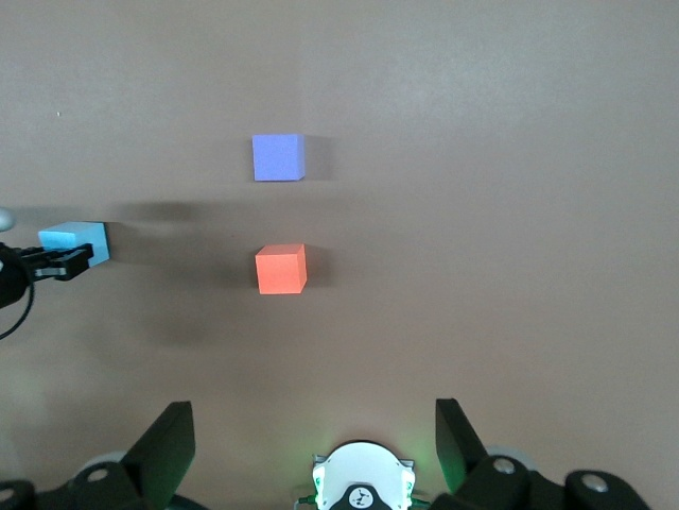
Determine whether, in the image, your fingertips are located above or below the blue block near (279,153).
In the image, the fingertips are below the blue block near (279,153).
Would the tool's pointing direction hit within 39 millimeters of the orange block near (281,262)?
no
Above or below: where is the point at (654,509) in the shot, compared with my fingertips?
The point at (654,509) appears below the fingertips in the shot.
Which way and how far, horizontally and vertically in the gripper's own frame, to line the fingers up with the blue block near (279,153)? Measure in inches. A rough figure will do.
The gripper should go 3 inches to the left and 6 inches up.
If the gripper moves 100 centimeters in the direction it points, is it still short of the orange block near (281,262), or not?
no
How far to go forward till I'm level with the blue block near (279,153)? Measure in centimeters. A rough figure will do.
40 centimeters.
